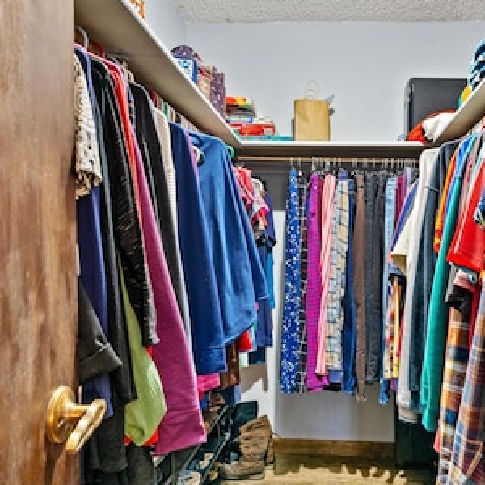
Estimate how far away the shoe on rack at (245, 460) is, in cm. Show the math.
Edges: (221, 476), (270, 438)
True size ≈ 32.1 cm
Size in the image = √((270 - 221)² + (476 - 438)²) = 62 px
Focal length ≈ 430 px
Distance from the camera = focal length × true size / size in the image = 430 × 32.1 / 62 = 222.6 cm
